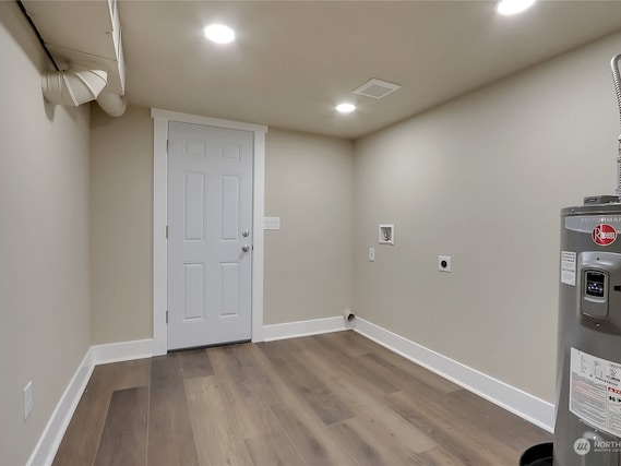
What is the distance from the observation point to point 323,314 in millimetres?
3588

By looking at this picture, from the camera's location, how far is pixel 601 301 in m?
1.12

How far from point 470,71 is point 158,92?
2201mm

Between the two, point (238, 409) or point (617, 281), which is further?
point (238, 409)

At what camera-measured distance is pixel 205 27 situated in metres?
1.65

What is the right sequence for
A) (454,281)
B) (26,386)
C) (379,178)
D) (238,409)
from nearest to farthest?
(26,386) < (238,409) < (454,281) < (379,178)

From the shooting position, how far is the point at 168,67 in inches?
80.5

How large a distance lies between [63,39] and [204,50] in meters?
0.67

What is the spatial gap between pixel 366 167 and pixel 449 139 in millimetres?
1100

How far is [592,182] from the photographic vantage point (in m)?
1.73

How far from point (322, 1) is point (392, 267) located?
2309mm

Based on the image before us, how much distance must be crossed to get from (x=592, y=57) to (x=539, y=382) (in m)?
1.84

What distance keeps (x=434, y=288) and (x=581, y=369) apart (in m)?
1.49

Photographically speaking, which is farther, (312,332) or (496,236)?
(312,332)

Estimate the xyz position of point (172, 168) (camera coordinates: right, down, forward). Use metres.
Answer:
(-1.23, -0.58, 2.88)

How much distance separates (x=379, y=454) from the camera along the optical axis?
166 cm

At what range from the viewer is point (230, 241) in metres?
3.12

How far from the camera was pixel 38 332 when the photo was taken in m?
1.52

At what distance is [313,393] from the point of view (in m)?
2.26

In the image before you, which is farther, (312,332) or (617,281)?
(312,332)

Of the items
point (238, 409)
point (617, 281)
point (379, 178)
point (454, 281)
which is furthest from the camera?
point (379, 178)

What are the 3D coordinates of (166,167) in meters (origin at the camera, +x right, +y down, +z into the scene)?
(-1.28, -0.58, 2.85)

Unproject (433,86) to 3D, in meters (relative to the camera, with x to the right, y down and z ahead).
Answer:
(0.87, -1.04, 2.31)
